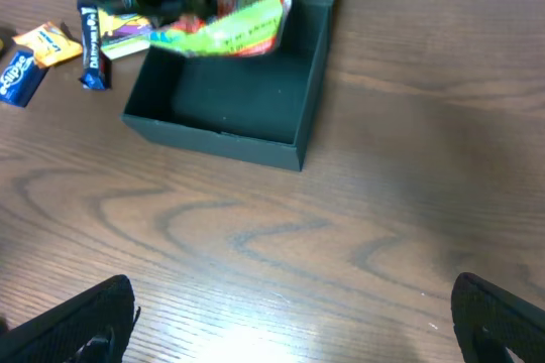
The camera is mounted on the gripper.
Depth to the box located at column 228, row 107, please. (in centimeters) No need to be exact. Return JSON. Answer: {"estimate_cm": 43}
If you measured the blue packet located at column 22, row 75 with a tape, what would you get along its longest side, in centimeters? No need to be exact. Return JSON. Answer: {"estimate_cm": 7}
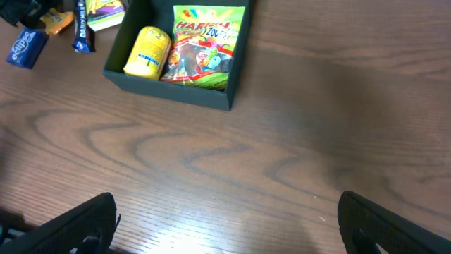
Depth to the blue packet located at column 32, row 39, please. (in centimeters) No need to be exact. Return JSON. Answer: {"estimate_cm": 44}
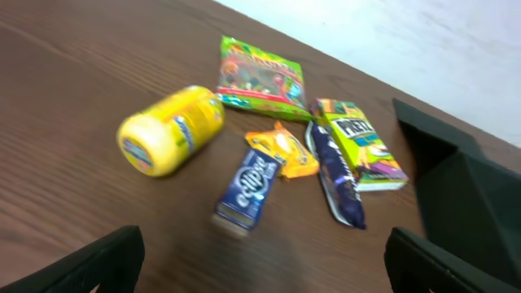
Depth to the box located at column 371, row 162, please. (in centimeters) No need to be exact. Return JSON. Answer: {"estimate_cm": 32}
